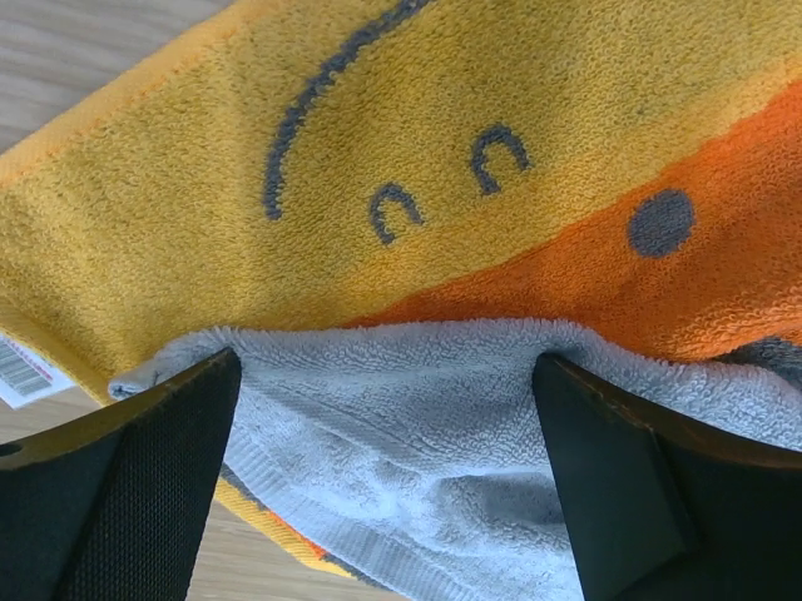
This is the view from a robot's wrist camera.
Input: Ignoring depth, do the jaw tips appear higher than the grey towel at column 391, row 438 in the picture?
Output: yes
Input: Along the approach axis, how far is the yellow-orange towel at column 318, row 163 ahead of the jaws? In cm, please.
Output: 2.1 cm
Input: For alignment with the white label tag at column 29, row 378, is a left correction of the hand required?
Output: yes
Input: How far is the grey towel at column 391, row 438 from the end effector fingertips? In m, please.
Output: 0.023 m
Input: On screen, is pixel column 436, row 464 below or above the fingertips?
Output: below
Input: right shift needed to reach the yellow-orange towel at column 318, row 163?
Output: no
